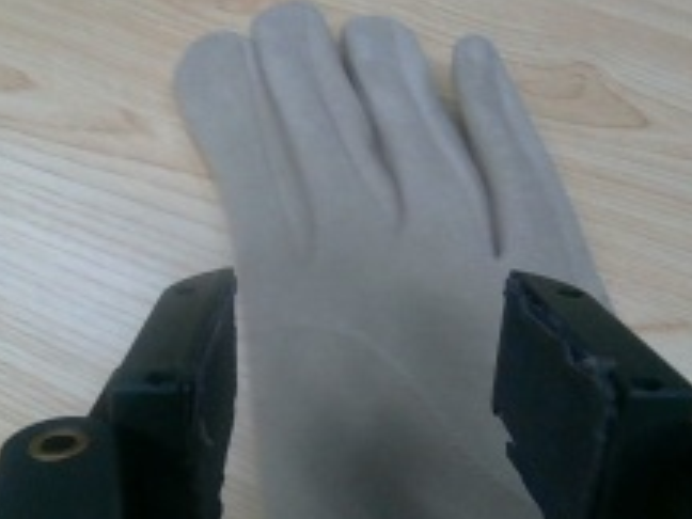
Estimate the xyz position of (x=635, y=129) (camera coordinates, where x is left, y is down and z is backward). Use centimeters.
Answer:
(-8.1, -3.6, -20.2)

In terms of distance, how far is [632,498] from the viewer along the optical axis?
7.2 cm

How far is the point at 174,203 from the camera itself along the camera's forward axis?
17.4 cm

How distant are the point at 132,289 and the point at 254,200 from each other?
0.120 feet

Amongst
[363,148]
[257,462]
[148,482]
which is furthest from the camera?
[363,148]

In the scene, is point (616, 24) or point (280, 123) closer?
point (280, 123)

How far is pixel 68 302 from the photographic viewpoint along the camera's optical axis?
157 millimetres

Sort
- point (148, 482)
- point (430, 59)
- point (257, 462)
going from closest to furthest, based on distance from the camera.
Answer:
1. point (148, 482)
2. point (257, 462)
3. point (430, 59)

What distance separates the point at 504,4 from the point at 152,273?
14.2 cm

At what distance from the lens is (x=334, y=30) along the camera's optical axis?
21.4 centimetres

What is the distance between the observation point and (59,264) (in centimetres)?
16.2

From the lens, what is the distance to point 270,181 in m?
0.173

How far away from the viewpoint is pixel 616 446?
7.0 cm

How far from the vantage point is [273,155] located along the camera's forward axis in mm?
177

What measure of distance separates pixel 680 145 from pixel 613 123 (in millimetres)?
19

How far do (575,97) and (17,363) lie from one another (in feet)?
0.542

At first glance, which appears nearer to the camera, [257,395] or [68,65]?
[257,395]

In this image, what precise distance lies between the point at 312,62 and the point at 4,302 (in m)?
0.100

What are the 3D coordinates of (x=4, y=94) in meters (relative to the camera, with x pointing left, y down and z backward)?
(0.095, -0.046, -0.189)

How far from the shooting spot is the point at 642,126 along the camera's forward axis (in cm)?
20.3

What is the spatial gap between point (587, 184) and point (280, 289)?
0.298ft

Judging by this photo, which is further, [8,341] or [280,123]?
[280,123]

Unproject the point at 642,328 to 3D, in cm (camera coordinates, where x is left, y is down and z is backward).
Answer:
(-6.9, 1.6, -16.8)
